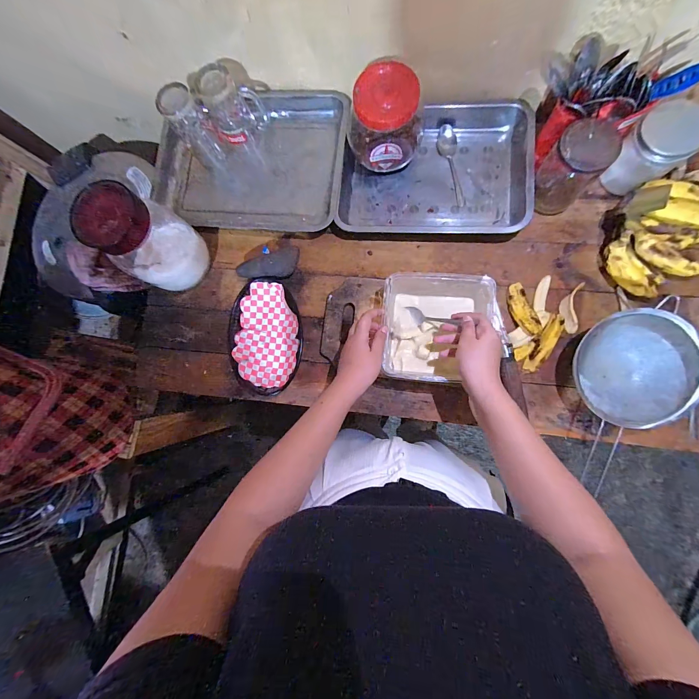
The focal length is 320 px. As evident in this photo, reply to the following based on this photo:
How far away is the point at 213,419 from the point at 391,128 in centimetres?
98.1

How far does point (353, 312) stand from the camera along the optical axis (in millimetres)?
598

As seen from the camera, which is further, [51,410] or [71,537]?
[71,537]

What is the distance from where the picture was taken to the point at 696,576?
1132mm

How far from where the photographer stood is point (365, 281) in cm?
59.5

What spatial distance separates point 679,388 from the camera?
472 mm

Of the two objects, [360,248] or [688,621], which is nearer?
[360,248]

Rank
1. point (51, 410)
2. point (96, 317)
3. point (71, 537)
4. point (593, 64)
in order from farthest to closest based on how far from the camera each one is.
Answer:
point (96, 317)
point (71, 537)
point (51, 410)
point (593, 64)

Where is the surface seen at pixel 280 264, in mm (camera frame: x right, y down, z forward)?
(-129, -159, 590)

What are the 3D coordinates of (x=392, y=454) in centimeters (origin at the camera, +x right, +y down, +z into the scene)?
(5.8, 14.1, 42.4)

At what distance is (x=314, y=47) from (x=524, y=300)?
1.896ft

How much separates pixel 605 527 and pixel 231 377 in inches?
23.50

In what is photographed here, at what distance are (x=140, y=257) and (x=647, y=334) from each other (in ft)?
2.769

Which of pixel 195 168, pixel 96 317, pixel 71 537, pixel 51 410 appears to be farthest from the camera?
pixel 96 317

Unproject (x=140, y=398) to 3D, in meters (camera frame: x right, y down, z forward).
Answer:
(-0.521, 0.122, 0.785)

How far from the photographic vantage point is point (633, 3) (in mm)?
417

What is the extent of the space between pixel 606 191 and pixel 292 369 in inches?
25.52

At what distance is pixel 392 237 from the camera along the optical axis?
611 mm

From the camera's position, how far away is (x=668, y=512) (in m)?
1.163

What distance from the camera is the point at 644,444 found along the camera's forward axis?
53.0cm

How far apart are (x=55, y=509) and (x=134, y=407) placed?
585mm

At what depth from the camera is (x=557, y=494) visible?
33.9 cm
